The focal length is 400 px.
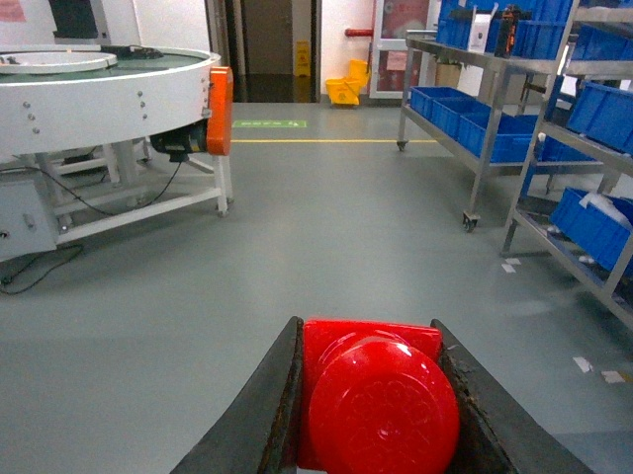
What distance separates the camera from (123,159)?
7.447ft

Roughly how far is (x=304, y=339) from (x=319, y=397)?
2.3 cm

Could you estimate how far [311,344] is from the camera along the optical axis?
0.296 feet

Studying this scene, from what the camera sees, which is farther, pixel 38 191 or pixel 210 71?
pixel 210 71

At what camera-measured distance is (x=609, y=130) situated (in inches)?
56.05

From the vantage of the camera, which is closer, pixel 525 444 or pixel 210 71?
pixel 525 444

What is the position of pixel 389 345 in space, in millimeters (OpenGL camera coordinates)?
(13, -19, -75)

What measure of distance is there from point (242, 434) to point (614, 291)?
168.2 centimetres

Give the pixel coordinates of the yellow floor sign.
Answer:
(302, 57)

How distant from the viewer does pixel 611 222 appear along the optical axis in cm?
149.7

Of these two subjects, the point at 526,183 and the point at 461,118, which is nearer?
the point at 526,183

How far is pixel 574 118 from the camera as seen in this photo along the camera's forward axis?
1.598 metres

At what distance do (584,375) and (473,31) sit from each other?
1.941 meters

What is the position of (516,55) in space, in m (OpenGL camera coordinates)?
(1.051, 1.032, -2.127)

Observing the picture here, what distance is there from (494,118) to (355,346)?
2.159 m

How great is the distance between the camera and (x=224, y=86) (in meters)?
1.978

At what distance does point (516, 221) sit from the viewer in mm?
1901

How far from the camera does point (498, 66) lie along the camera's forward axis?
1868mm
